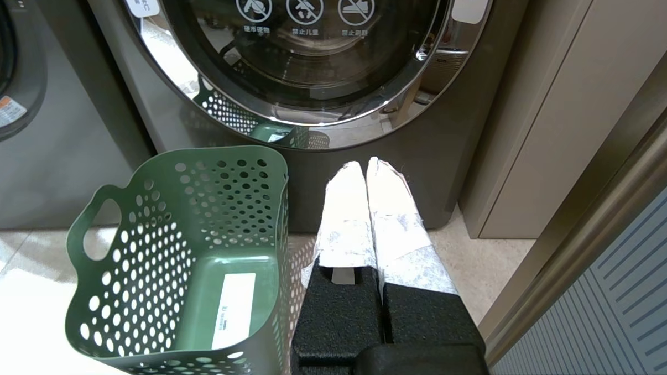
<question>Camera-wise, the basket at (x=146, y=207) or the spot at pixel (x=261, y=299), which is closer? Use a full sentence.</question>
<answer>Of the basket at (x=146, y=207) and the spot at pixel (x=261, y=299), the lower depth value goes to the basket at (x=146, y=207).</answer>
<question>Camera-wise, the spot at pixel (x=651, y=357) or the spot at pixel (x=5, y=263), which is closer? Use a full sentence.</question>
<answer>Of the spot at pixel (x=651, y=357) and the spot at pixel (x=5, y=263), the lower depth value goes to the spot at pixel (x=651, y=357).</answer>
<question>Camera-wise, the spot at pixel (x=396, y=73) or the spot at pixel (x=629, y=130), which is closer? Use a full sentence.</question>
<answer>Of the spot at pixel (x=396, y=73) and the spot at pixel (x=629, y=130), the lower depth value goes to the spot at pixel (x=629, y=130).</answer>
<question>Camera-wise, the spot at pixel (x=456, y=67) or the spot at pixel (x=524, y=136), which is closer? Use a full sentence.</question>
<answer>Of the spot at pixel (x=456, y=67) and the spot at pixel (x=524, y=136), the lower depth value goes to the spot at pixel (x=456, y=67).</answer>
